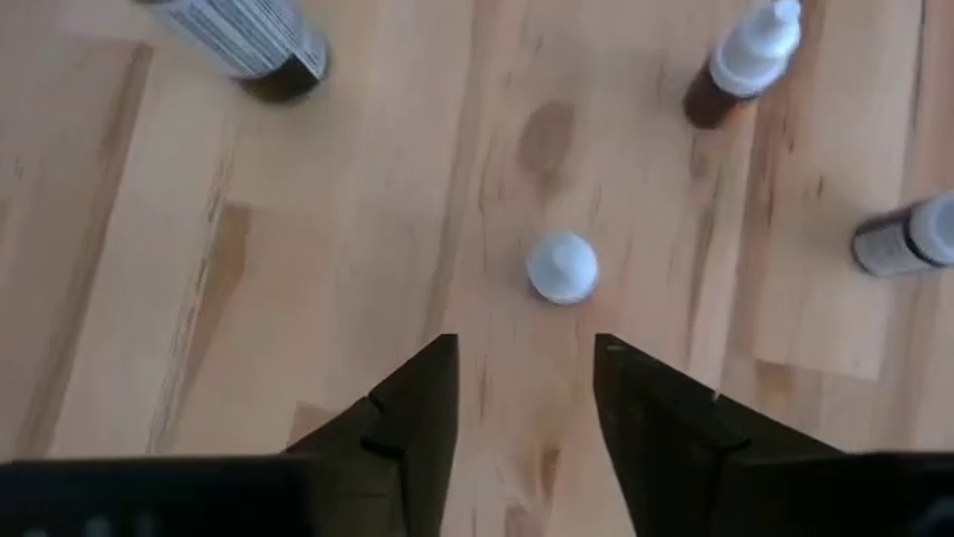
<question>Which of right or left would make the claim 'the small bottle at (x=747, y=64) isn't on the gripper's ___' a lie, judging by the camera view?</question>
<answer>right</answer>
<question>From the camera's own point of view, is the small bottle at (x=747, y=64) toward its left or right?</question>
<answer>right</answer>
